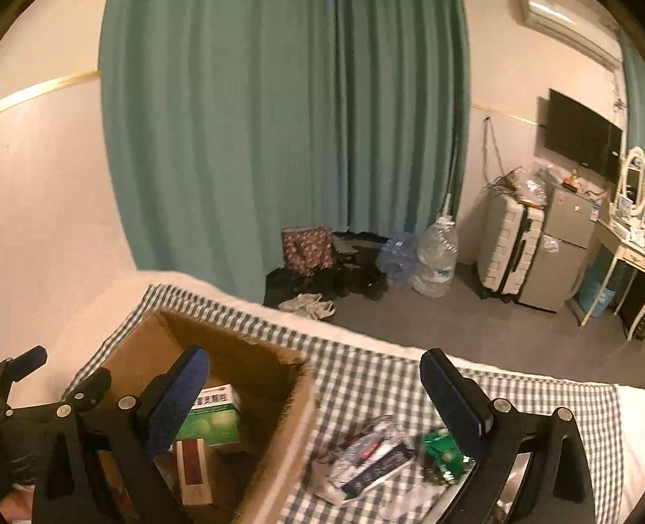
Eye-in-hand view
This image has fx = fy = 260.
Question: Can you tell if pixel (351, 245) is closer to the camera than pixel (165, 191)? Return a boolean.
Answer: false

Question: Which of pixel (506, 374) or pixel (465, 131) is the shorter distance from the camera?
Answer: pixel (506, 374)

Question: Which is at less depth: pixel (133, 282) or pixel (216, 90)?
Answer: pixel (133, 282)

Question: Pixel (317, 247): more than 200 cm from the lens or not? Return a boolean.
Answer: false

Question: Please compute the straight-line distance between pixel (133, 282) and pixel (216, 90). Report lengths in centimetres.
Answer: 70.7

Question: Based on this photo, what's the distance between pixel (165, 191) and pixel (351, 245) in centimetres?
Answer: 142.9

